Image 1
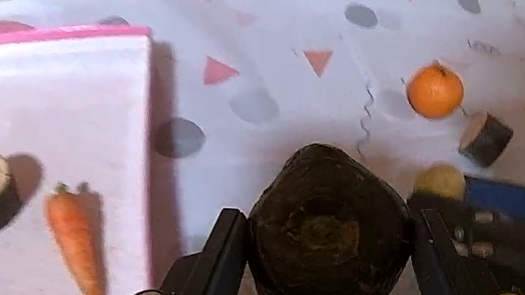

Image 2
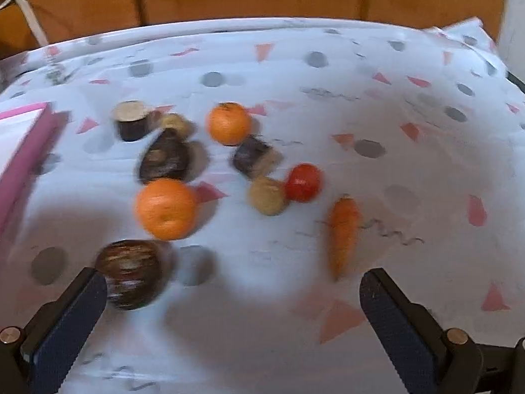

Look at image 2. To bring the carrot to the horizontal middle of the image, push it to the left.
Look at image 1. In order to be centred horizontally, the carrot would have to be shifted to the right.
